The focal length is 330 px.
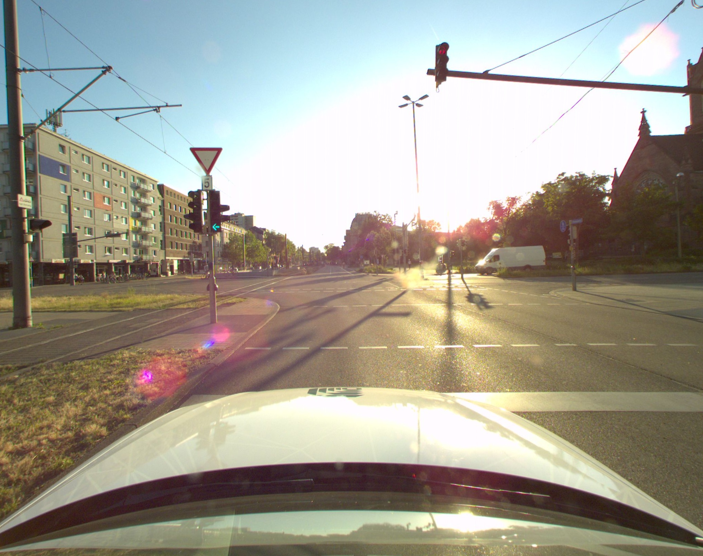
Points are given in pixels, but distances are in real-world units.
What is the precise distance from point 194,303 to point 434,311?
9.82 m

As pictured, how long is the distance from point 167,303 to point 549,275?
87.8 feet

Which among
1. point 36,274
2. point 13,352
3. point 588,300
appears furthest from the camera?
point 36,274

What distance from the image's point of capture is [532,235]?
2803 inches

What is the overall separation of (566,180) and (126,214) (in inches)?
2793

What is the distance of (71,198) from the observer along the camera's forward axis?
4550 cm

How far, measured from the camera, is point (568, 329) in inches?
299

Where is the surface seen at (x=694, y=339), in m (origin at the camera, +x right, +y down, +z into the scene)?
(6.36, 1.12, 6.68)

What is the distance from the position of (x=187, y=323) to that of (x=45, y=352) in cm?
300

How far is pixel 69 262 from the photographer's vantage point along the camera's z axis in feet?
133

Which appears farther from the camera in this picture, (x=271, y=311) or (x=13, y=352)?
(x=271, y=311)

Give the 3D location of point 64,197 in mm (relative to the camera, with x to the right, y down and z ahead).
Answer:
(-41183, -11285, 44279)

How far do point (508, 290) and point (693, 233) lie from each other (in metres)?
67.0

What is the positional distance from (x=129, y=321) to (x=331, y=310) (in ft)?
20.2

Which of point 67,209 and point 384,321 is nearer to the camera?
point 384,321

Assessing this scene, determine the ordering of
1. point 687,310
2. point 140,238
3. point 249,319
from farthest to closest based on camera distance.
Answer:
point 140,238 > point 687,310 > point 249,319

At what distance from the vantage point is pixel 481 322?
8552mm

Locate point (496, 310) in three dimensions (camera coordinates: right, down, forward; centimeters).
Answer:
(438, 96, 1047)

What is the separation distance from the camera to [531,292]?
54.9 ft

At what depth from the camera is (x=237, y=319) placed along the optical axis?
923cm

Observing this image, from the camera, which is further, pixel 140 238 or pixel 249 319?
pixel 140 238

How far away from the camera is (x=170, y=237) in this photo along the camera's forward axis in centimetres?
7416

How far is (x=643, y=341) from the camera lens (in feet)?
21.7
